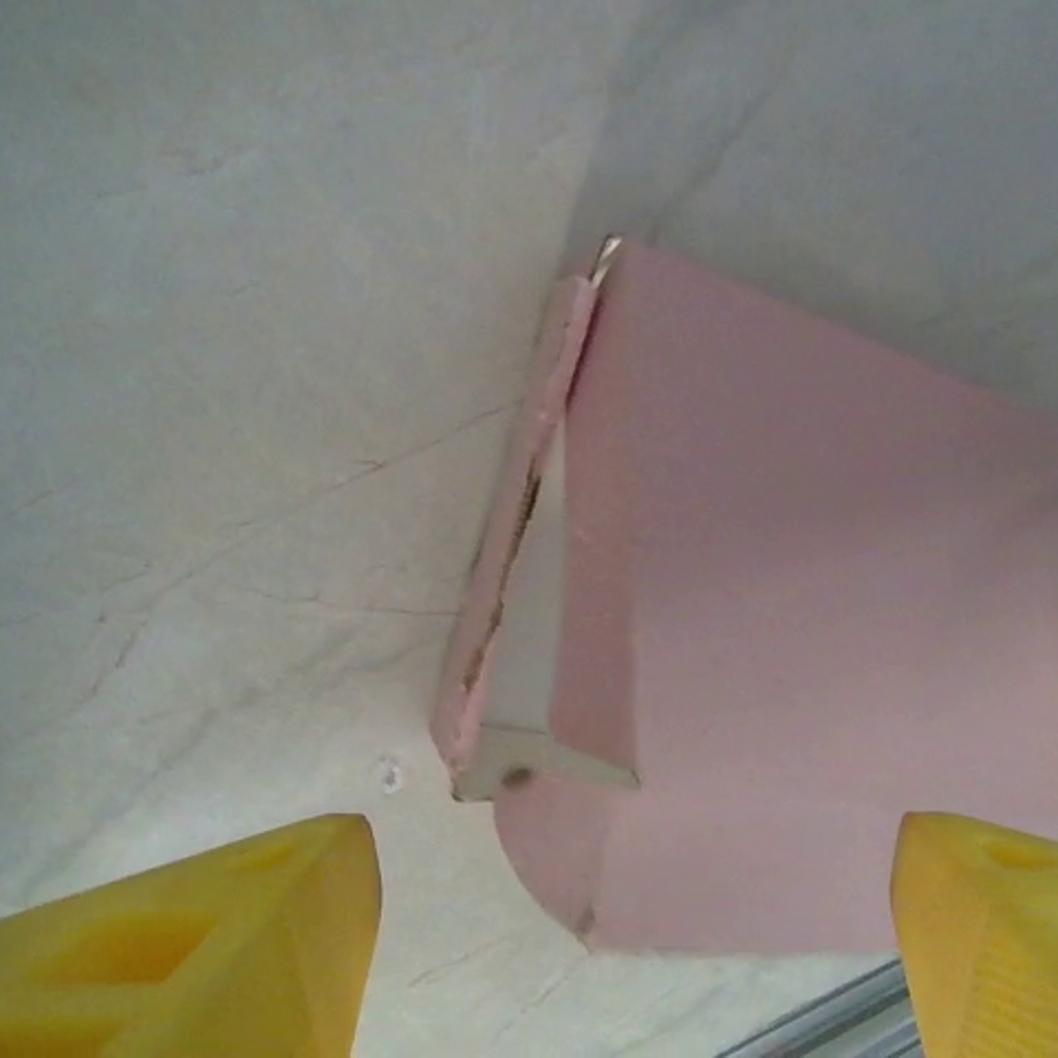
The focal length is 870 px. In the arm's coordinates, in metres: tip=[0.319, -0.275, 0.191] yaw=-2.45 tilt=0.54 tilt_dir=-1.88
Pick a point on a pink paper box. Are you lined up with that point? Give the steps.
Pink paper box: at (801, 585)
Going straight down, the gripper lands at: (363, 573)
Gap right in the picture ~ 0.084 m
Gap up in the picture ~ 0.003 m
Picture right, in the arm's axes = (cos(yaw), sin(yaw)) = (cos(-2.45), sin(-2.45)) = (-0.770, -0.638)
Picture up, in the arm's axes = (-sin(yaw), cos(yaw)) = (0.638, -0.770)
Move = gap right * picture right + gap up * picture up = 0.084 * (-0.770, -0.638) + 0.003 * (0.638, -0.770) = (-0.063, -0.056) m
Target = tip + move = (0.319, -0.275) + (-0.063, -0.056) = (0.256, -0.331) m
Distance to move = sqrt((-0.063)**2 + (-0.056)**2) = 0.084 m
Lined up (within 0.02 m)? 0.084 >= 0.02, so no
